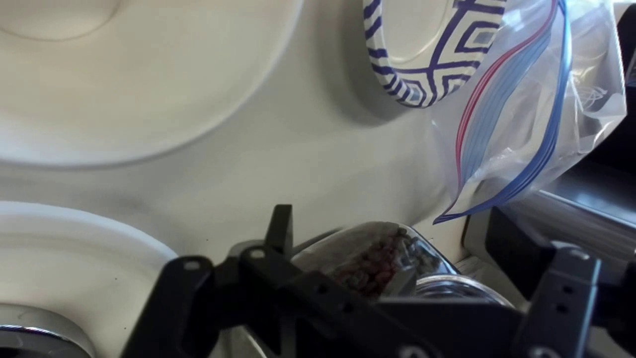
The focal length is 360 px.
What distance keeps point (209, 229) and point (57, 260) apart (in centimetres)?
7.9

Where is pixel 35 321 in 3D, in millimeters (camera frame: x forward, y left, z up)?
(177, 138, -68)

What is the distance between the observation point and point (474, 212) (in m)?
0.335

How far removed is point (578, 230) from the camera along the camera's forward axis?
39.1cm

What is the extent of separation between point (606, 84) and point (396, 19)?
8.51 inches

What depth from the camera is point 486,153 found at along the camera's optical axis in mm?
296

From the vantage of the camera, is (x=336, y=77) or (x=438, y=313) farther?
(x=336, y=77)

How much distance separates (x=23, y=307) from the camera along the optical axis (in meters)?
0.177

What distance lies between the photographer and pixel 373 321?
78mm

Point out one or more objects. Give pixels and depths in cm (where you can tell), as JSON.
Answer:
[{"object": "coffee beans", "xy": [369, 268], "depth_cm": 21.6}, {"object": "glass jar", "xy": [459, 279]}]

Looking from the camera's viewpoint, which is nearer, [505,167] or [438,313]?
[438,313]

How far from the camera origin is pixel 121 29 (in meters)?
0.148

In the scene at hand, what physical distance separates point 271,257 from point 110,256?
0.118 metres

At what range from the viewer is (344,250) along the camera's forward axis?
0.772 feet

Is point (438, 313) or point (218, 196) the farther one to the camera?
point (218, 196)

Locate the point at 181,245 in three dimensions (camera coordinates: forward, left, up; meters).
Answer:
(0.223, 0.085, -0.040)

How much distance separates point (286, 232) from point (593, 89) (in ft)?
1.110

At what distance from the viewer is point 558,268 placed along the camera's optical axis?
0.343 feet
